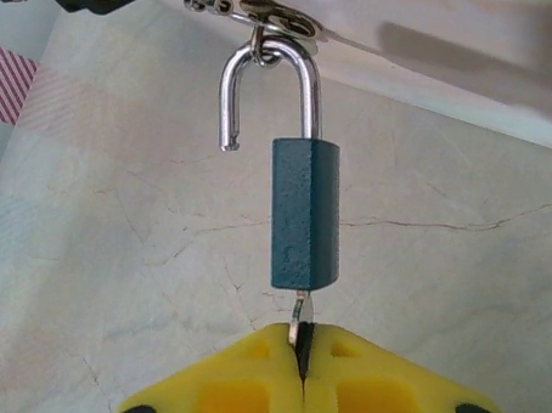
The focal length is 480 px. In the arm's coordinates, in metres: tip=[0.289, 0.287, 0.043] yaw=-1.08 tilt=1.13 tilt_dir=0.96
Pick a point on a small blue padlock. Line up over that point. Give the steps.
Small blue padlock: pixel (304, 213)
Going straight down, the gripper lands at: (404, 363)
Gap right in the picture ≈ 0.018 m (measured in the arm's xy plane; from this camera angle, the point appears left of the landing spot)
Gap up in the picture ≈ 0.019 m
Picture right, in the arm's axes = (cos(yaw), sin(yaw)) = (cos(-1.08), sin(-1.08)) = (0.471, -0.882)
Picture up, in the arm's axes = (-sin(yaw), cos(yaw)) = (0.882, 0.471)
Move = gap right · picture right + gap up · picture up = 0.018 · (0.471, -0.882) + 0.019 · (0.882, 0.471) = (0.025, -0.007) m
Target = tip + move = (0.289, 0.287) + (0.025, -0.007) = (0.314, 0.280) m
Distance to move = √(0.025² + (-0.007)²) = 0.026 m
Lined up before the move (within 0.02 m)? 0.026 ≥ 0.02, so no
